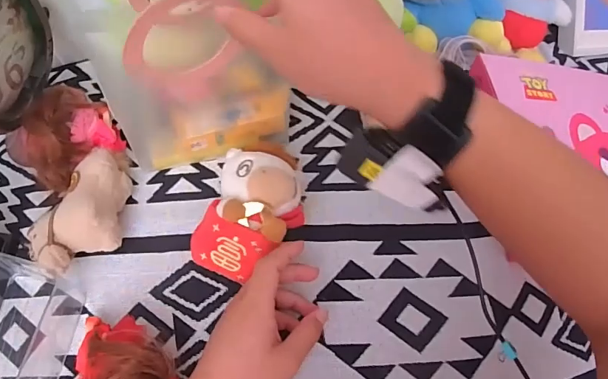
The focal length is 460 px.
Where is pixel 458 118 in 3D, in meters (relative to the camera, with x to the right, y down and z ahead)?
(0.085, -0.040, 0.235)

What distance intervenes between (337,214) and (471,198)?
0.688 feet

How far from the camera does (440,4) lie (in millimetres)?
526

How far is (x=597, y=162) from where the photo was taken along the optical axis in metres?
0.445

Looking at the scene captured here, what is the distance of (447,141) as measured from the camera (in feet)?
0.785

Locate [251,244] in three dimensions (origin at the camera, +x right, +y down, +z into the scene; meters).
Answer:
(-0.046, 0.049, 0.397)

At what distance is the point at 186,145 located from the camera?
0.459 meters

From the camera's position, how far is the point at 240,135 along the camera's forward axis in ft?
1.517

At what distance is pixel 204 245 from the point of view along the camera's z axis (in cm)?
40.4

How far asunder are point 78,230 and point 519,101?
488mm

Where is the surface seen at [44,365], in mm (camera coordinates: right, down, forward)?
(-249, 170, 365)

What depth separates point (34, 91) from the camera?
0.435 metres

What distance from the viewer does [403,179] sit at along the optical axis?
273mm

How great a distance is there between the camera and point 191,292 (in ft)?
1.370

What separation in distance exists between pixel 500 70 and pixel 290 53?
349 mm
